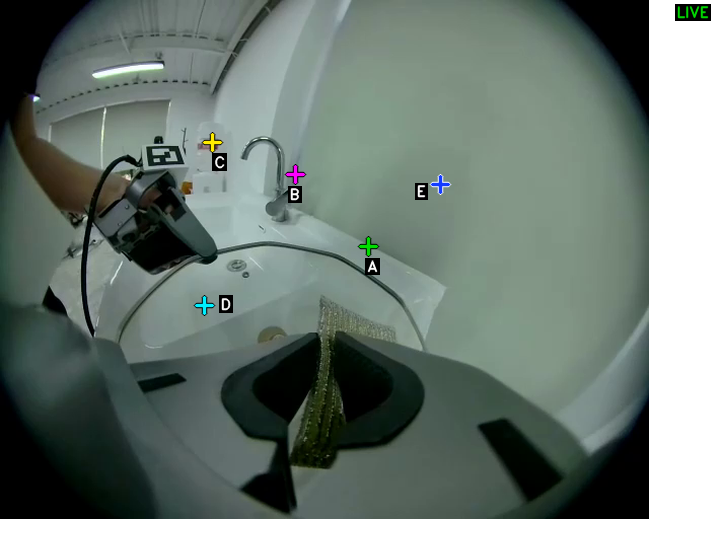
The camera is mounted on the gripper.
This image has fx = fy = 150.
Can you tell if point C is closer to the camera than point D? No.
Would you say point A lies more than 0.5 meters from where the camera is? No.
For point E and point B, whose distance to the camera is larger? Point B.
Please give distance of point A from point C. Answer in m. About 1.690 meters.
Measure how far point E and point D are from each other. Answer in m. About 0.696 meters.
